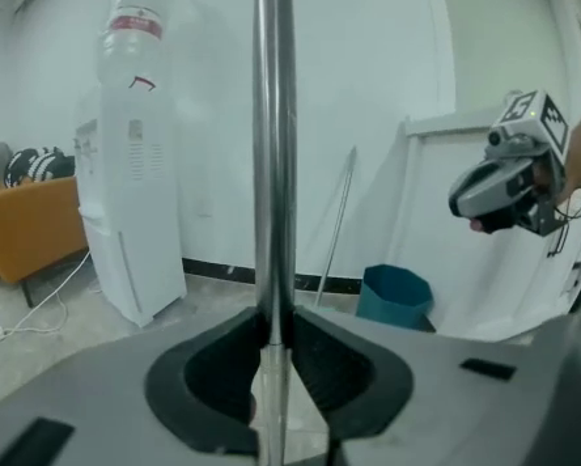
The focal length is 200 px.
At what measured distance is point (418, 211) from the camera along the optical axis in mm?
689

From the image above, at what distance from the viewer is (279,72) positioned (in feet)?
0.221

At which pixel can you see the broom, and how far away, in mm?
(271,121), 75 mm

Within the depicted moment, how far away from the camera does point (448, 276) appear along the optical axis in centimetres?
52.4

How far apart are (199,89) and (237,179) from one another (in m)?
0.437

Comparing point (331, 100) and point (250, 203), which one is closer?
point (331, 100)

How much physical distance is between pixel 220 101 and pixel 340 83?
1.630ft

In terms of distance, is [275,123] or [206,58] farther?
[206,58]

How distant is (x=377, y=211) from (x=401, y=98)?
48.0 cm

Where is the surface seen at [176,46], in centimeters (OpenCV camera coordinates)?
(-51.0, -83.4, 57.0)

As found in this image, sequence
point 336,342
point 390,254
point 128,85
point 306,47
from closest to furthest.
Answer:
point 336,342 < point 128,85 < point 306,47 < point 390,254

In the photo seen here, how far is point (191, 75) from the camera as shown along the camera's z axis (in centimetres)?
62.8

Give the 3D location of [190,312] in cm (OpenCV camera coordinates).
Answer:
(-41.5, 34.6, 76.0)

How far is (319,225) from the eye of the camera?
857 millimetres

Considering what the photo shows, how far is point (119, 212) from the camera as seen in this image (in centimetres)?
47.6

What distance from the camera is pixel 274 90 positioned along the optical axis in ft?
0.229

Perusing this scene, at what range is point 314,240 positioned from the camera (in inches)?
34.78

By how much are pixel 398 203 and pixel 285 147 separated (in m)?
0.862
